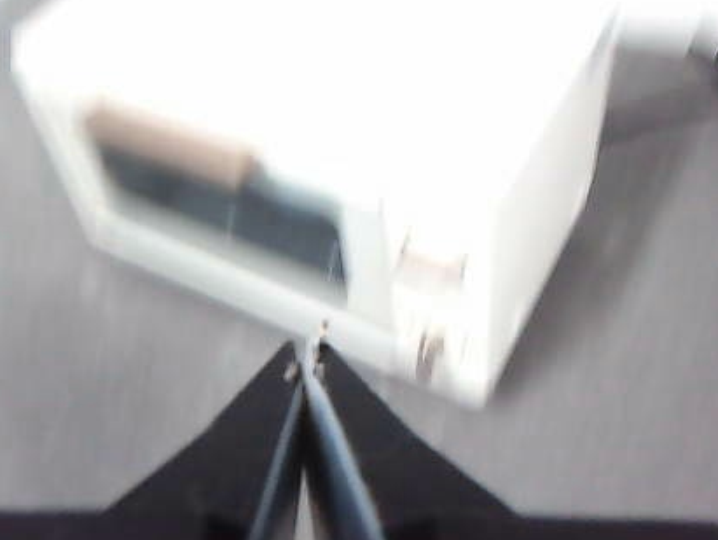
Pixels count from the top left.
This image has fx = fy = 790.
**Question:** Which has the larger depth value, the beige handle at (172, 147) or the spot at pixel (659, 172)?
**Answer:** My answer is the spot at pixel (659, 172).

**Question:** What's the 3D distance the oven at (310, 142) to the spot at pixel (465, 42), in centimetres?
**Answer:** Around 12.4cm.

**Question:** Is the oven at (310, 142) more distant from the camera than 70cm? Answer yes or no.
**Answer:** no

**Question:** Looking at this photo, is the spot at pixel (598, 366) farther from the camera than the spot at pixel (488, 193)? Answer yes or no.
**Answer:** yes

